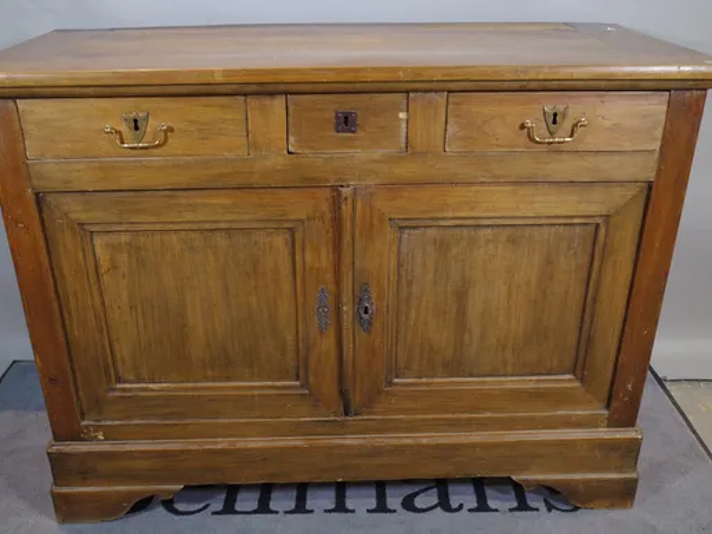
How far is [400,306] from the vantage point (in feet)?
4.64

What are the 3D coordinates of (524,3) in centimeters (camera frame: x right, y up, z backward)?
(42, 66, -174)

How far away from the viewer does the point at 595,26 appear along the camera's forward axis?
1649mm

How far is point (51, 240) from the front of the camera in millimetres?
1312

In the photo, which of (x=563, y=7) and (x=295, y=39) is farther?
(x=563, y=7)

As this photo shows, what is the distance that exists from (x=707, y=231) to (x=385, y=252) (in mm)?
1155

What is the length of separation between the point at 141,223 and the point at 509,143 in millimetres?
705

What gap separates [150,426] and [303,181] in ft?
2.15

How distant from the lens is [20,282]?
1338 mm

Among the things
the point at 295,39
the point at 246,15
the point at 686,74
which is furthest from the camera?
the point at 246,15

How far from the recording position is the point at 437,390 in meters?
1.49

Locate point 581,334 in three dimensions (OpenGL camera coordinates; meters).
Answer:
(0.47, -0.14, -1.45)

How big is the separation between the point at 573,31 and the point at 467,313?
0.70 meters

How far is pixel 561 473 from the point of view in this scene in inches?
62.1

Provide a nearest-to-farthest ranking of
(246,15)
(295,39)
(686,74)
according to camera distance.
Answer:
(686,74) < (295,39) < (246,15)

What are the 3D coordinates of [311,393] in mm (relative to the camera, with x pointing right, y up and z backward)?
(-96, -273, -1485)

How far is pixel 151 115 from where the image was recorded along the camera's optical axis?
1.21 metres

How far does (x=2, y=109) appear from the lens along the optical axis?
1.19 m

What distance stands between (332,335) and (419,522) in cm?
50

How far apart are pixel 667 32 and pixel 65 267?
1.56 m

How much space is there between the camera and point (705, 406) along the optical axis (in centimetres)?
201

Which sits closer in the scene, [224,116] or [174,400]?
[224,116]

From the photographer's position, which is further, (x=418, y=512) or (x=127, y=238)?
(x=418, y=512)
